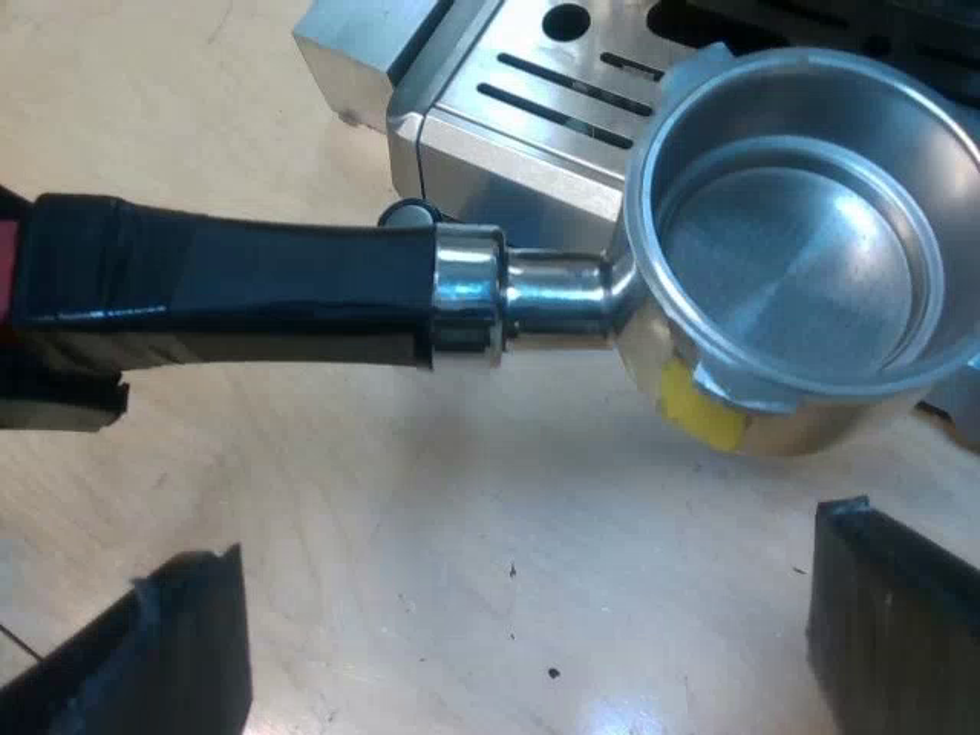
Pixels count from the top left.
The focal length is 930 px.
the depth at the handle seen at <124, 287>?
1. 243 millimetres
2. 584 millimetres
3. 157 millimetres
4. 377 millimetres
3
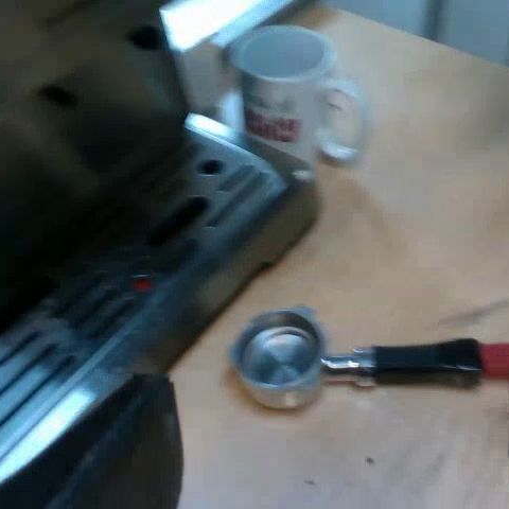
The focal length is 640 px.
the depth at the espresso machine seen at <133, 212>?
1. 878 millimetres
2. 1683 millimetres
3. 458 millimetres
3
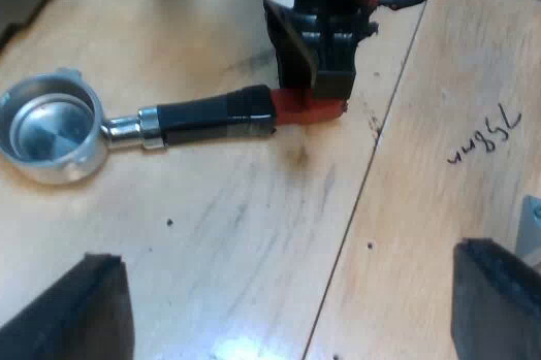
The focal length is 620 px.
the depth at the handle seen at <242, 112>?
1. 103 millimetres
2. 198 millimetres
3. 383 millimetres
3
